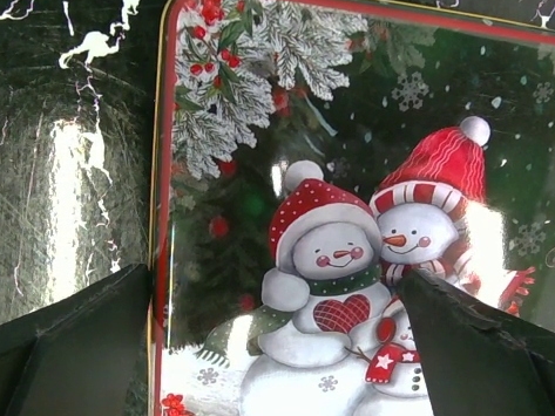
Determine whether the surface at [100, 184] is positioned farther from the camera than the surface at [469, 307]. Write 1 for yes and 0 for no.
1
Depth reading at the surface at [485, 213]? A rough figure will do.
15cm
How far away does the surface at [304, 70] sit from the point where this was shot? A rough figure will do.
13cm
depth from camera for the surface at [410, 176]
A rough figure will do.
14cm
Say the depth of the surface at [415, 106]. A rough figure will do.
13cm
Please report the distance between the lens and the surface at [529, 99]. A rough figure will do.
14cm
